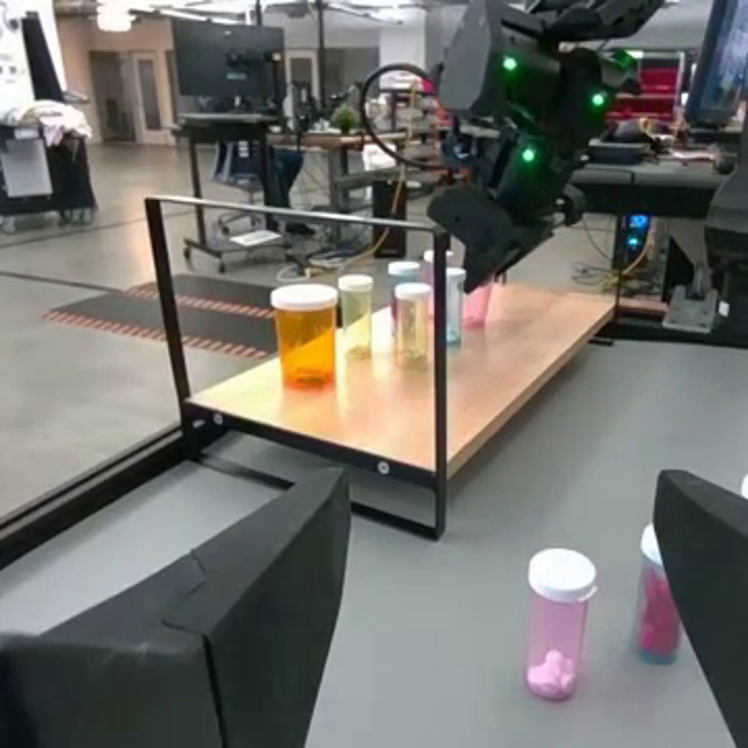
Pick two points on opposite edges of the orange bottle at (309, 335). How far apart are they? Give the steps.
Real size ≈ 4.1 cm
Edge pixels: (277, 335), (335, 335)
Size in the image = 335 − 277 = 58 px
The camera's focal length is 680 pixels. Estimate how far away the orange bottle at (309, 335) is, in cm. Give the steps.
Depth = focal length × real size ÷ size in the image = 680 × 4.1 ÷ 58 = 48.1 cm
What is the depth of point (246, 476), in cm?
46.1
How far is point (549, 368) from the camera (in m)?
0.525
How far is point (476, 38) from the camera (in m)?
0.442
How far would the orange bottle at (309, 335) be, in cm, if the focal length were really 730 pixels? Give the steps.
Depth = focal length × real size ÷ size in the image = 730 × 4.1 ÷ 58 = 51.6 cm
